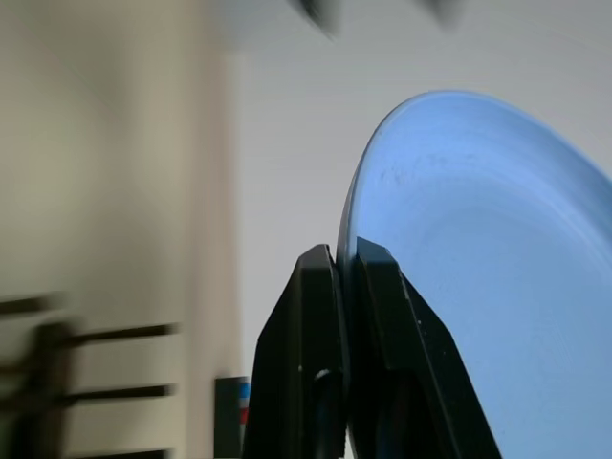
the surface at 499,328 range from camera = 13 cm
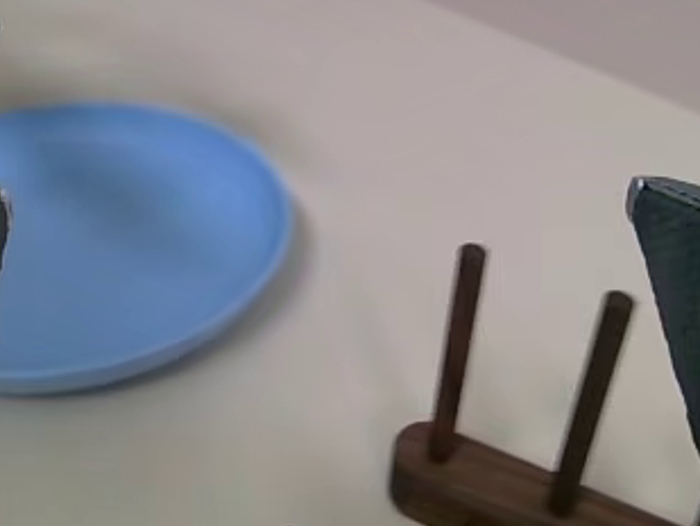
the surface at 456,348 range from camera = 26 cm
